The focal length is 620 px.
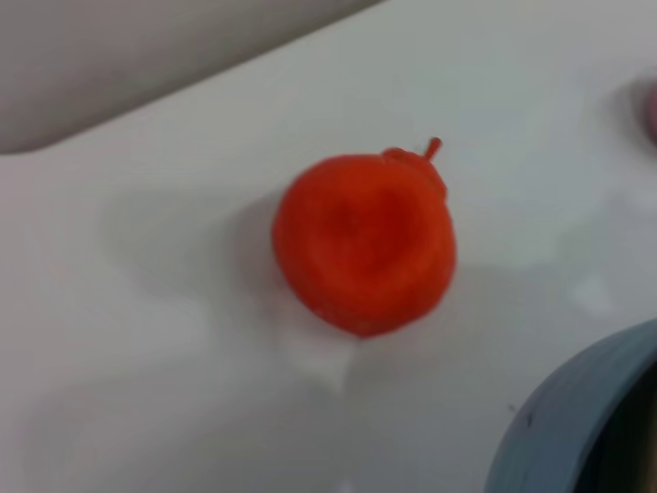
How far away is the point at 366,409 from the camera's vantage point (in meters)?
0.286

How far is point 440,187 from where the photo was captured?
291mm

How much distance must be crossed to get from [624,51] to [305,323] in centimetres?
25.7

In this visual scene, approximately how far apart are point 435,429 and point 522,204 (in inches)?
5.03

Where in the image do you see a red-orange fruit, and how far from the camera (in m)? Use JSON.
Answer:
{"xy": [364, 240], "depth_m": 0.264}

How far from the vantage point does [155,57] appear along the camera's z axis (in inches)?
13.25

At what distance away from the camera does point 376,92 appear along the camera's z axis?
13.71 inches

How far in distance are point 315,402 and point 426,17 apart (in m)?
0.232

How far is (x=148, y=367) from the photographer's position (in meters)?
0.283

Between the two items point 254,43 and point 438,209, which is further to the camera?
point 254,43

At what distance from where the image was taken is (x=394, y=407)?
288 mm

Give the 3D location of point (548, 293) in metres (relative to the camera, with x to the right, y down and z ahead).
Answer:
(0.114, 0.022, 0.317)

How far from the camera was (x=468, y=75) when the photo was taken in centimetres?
35.9

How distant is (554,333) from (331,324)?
0.370 ft

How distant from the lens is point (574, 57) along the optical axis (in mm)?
372

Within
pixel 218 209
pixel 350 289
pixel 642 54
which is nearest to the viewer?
pixel 350 289

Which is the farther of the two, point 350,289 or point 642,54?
point 642,54

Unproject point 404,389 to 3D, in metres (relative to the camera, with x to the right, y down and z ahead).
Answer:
(0.039, 0.065, 0.292)
